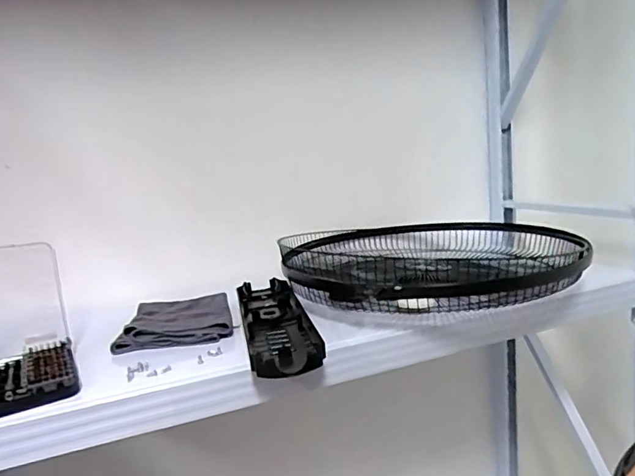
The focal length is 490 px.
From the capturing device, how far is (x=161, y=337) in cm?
68.0

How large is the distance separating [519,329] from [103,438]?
0.580 metres

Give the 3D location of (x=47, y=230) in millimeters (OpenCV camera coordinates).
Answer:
(-532, -15, 962)

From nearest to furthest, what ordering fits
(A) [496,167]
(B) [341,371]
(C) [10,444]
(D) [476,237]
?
(C) [10,444] → (B) [341,371] → (D) [476,237] → (A) [496,167]

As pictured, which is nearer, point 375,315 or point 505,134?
point 375,315

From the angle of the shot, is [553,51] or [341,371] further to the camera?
[553,51]

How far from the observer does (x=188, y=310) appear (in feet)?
2.558

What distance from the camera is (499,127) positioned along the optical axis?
117.1 centimetres

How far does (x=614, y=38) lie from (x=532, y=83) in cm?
17.1

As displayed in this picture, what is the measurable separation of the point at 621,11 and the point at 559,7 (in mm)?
119

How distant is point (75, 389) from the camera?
0.558m

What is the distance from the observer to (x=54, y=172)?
0.879 meters

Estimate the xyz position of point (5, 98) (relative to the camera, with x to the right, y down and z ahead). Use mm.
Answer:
(-507, -227, 793)

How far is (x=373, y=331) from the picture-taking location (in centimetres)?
67.5

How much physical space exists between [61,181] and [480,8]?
42.51 inches

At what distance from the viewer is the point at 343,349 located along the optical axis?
64.2cm

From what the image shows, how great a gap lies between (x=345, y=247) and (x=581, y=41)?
66.4 cm

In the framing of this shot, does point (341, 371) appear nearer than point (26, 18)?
Yes

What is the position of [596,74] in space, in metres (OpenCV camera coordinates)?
(0.611, -0.358, 1.070)

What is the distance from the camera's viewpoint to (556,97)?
43.93 inches

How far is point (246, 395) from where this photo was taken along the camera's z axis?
0.598 metres

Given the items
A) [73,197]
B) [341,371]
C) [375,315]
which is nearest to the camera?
[341,371]

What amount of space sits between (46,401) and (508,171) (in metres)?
1.060
